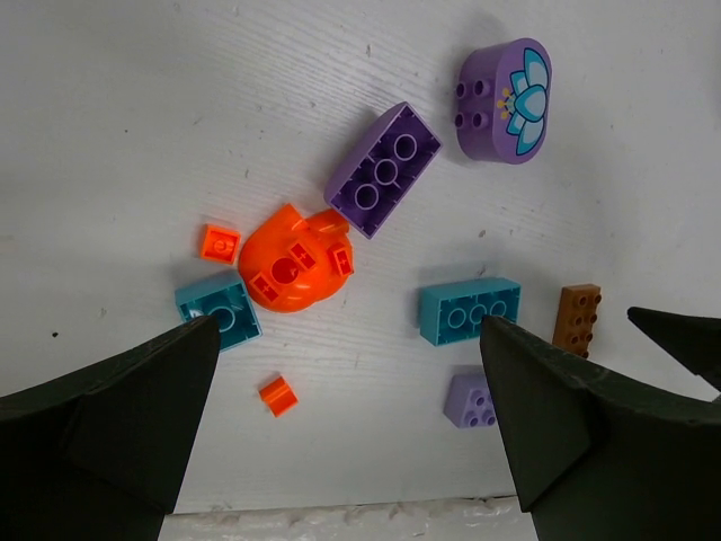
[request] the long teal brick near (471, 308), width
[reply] 3.7 centimeters
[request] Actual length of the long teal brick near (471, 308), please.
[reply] 6.9 centimeters
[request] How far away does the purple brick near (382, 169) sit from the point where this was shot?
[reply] 22.9 centimeters
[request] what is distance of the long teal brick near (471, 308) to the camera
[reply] 27.4 centimeters
